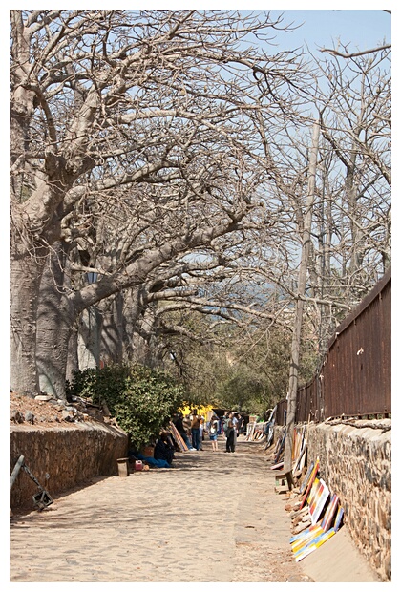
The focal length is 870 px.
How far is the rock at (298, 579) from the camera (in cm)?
797.3
